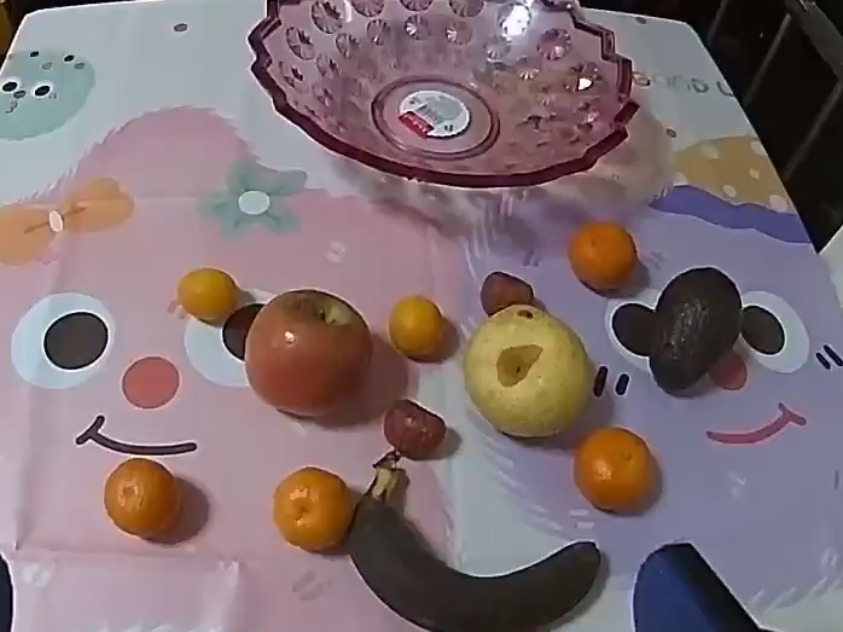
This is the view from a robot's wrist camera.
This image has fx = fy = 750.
Determine whether the red apple is down or up from the cartoon-face cloth at (19, 232) in the image.
a. down
b. up
a. down
left or right: which way does the cartoon-face cloth at (19, 232) go to reach the red apple?
a. left
b. right
b. right
Given a maximum jaw aperture of 3.1cm, is the red apple narrow enough to be grasped between the jaws?
a. Yes
b. No
b. No
